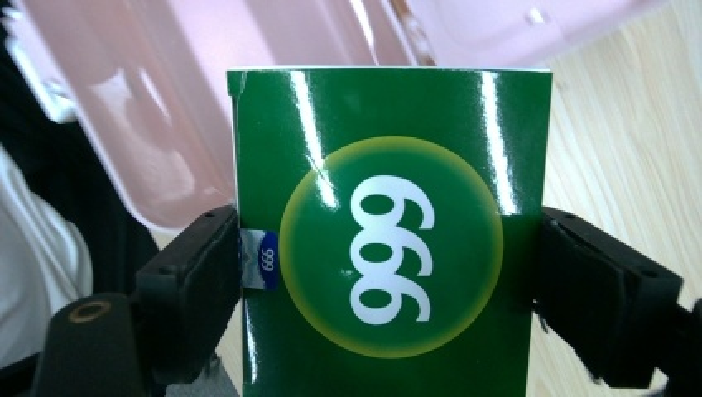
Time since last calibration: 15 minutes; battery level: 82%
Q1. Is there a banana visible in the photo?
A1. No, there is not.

Q2. How distant is the spot at [111, 103] from the spot at [542, 139], in meters? Tell me briefly.
A2. I'd say 0.276 m.

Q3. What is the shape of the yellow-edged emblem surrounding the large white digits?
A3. It is a circle.

Q4. How far is the yellow-ringed disc near [389, 247] from me, looking through this camera, in meters? Tell me briefly.
A4. 0.085 m, roughly.

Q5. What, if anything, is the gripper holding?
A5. The gripper is holding a green box between its two black jaws.

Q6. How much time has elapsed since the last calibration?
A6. 15 minutes have elapsed since the last calibration.

